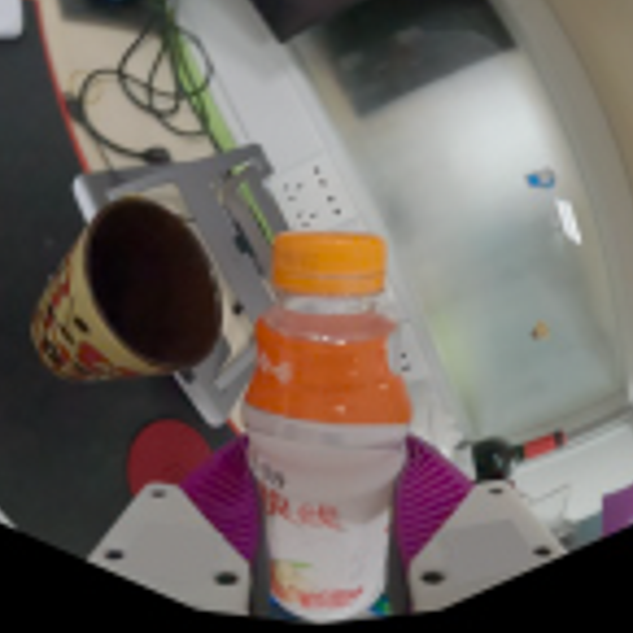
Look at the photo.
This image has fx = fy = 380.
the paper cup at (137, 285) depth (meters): 0.224
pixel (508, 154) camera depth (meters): 0.380
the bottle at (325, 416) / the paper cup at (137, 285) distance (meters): 0.178
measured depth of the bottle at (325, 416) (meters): 0.098
